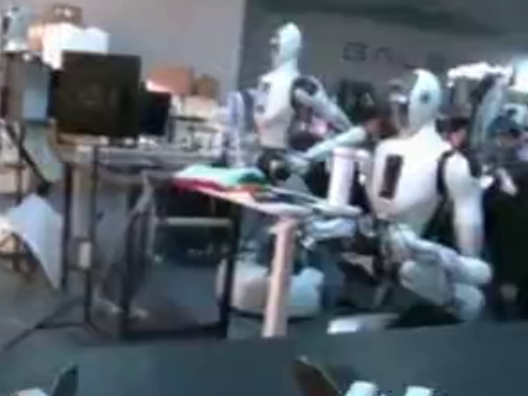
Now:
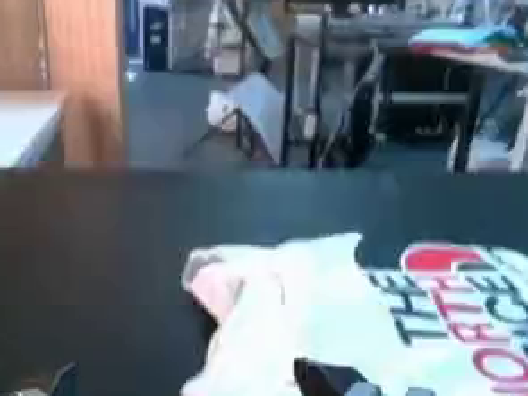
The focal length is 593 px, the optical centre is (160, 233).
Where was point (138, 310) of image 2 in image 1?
out of view
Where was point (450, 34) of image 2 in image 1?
[209, 173]
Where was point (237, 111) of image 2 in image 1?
[13, 236]
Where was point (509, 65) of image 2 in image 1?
[259, 205]
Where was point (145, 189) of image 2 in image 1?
out of view
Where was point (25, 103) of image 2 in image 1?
out of view
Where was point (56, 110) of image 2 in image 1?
out of view
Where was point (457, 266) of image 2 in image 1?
out of view
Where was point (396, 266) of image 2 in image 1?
out of view
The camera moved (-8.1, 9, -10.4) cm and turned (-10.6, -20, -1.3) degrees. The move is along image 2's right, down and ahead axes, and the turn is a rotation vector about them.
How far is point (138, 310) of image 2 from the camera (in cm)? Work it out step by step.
Same point in image 1: out of view, so can't triangulate
Estimated depth ~ 46.8 cm
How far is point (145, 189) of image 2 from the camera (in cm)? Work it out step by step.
Same point in image 1: out of view, so can't triangulate
Estimated depth ~ 72.0 cm
